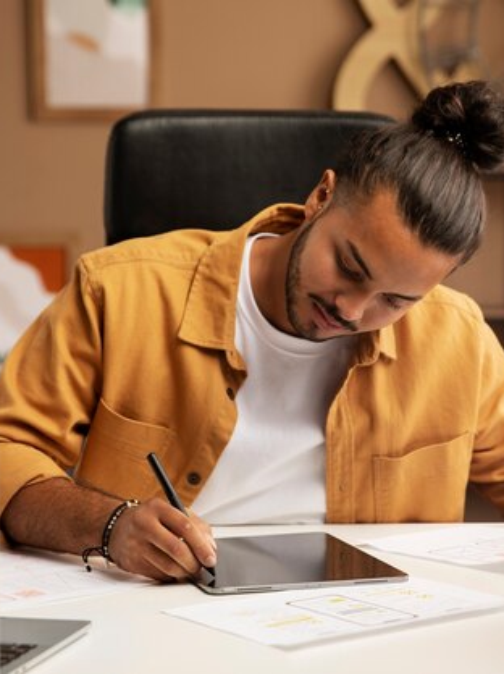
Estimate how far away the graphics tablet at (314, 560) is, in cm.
119.6
